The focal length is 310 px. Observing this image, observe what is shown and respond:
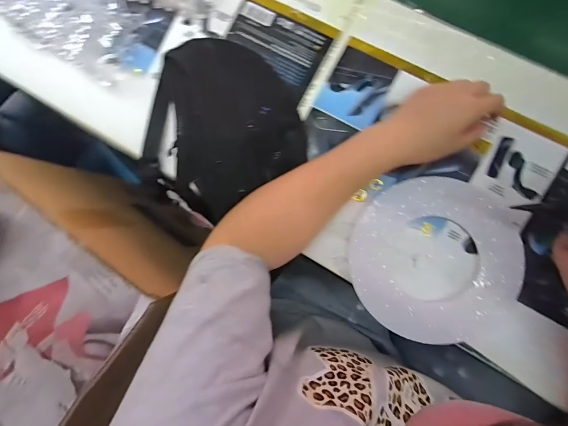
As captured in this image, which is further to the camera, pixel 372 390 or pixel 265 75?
pixel 265 75

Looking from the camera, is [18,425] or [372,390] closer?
[372,390]

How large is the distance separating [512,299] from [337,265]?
20.2 cm

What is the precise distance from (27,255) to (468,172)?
0.579m

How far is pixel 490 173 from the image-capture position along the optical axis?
0.372 metres

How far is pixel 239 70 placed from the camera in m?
0.382

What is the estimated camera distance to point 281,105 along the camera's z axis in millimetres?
399

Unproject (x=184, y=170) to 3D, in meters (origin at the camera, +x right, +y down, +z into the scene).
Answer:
(-0.134, -0.057, 0.416)

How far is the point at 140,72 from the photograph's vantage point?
0.443 meters

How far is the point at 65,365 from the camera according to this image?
397mm

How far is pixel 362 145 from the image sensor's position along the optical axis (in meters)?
0.341

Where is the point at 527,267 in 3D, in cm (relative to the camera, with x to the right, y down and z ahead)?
(28.2, 6.4, 35.8)

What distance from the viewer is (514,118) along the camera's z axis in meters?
0.366

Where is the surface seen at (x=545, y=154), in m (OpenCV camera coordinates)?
(0.307, -0.069, 0.362)

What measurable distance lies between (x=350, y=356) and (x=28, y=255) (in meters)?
0.434

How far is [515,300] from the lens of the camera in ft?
1.172

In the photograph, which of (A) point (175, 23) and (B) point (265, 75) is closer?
(B) point (265, 75)

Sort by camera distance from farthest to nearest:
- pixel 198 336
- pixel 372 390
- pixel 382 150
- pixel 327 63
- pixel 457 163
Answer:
pixel 327 63 > pixel 457 163 > pixel 382 150 > pixel 372 390 > pixel 198 336

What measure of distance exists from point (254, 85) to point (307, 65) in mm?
81

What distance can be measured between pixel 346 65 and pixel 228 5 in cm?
18.6

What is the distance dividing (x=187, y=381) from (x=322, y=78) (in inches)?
14.56

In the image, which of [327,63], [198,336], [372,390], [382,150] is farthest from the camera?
[327,63]

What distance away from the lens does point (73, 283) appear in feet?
1.330
